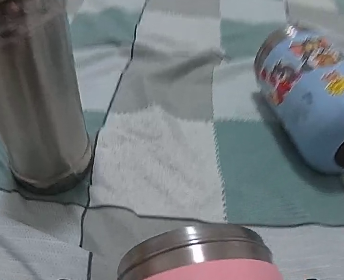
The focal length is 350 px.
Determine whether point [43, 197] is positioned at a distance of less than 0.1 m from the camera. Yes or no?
No.

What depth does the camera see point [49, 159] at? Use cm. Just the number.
22.5

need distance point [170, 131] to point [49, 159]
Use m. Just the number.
0.101

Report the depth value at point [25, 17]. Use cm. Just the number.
15.6

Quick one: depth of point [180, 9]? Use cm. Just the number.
44.5

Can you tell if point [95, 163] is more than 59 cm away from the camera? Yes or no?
No.

